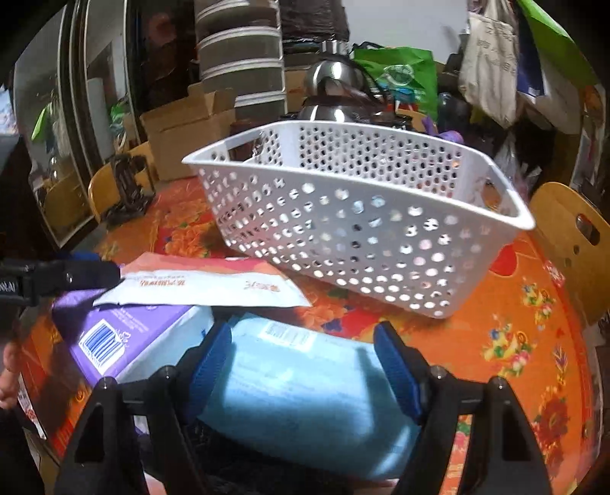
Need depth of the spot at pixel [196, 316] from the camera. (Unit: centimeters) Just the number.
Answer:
13.7
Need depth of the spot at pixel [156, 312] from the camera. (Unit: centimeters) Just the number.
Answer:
12.0
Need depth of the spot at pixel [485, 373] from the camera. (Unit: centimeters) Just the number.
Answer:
14.1
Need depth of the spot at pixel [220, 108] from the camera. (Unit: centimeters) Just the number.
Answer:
40.9
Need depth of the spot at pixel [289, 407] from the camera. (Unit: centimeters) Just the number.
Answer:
10.6
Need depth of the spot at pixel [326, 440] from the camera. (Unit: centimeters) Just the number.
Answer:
9.0
